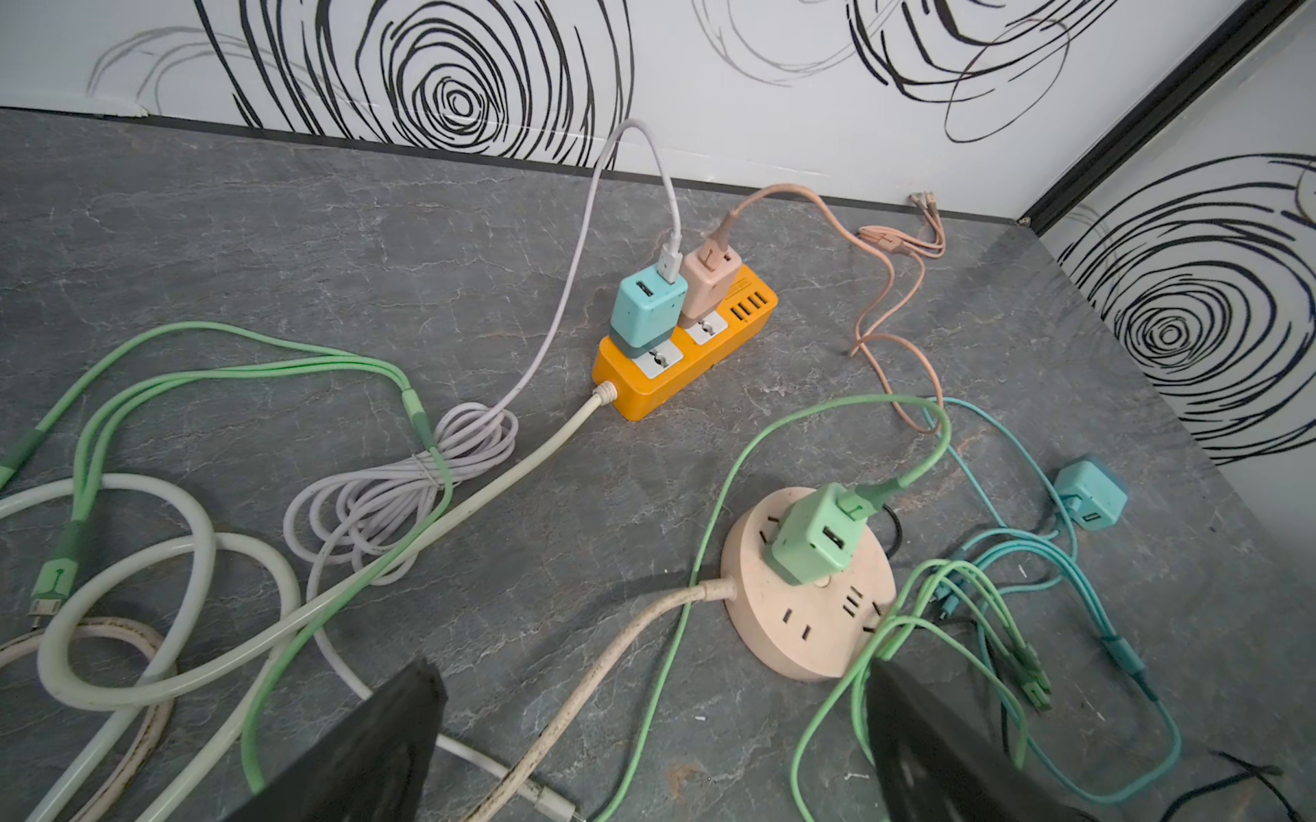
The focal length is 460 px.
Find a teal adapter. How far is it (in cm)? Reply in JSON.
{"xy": [646, 309], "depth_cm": 26.5}
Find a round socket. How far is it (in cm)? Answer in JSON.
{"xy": [806, 626], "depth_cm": 25.2}
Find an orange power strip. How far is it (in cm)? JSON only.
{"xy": [747, 306], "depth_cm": 35.7}
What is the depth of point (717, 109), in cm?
45.3
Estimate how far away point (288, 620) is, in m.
0.195
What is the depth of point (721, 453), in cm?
32.2
